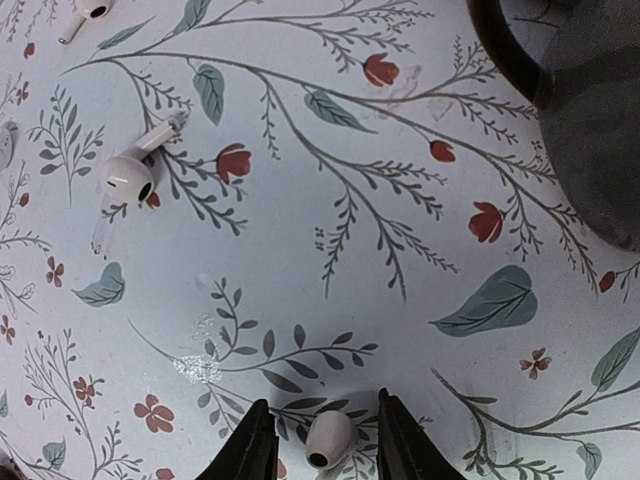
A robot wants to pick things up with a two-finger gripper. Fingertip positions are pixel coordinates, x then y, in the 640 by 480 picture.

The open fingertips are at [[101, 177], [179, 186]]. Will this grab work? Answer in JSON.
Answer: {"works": true}

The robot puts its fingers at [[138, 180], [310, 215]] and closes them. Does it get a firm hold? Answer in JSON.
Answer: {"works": false, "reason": "finger_hits_object"}

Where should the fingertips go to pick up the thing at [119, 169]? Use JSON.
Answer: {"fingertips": [[108, 221], [200, 114]]}

